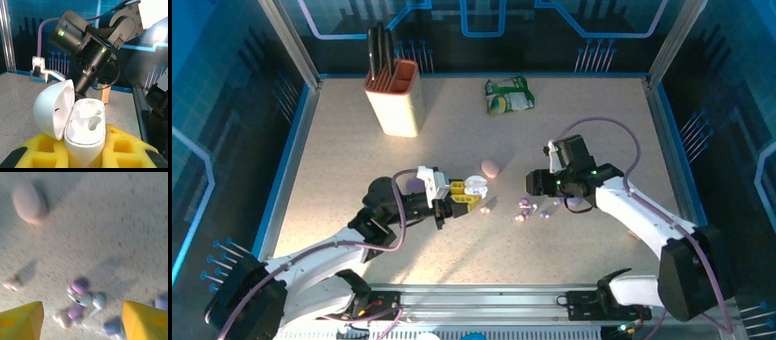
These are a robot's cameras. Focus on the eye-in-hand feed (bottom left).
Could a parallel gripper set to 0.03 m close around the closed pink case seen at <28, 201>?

No

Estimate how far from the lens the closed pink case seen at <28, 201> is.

187 mm

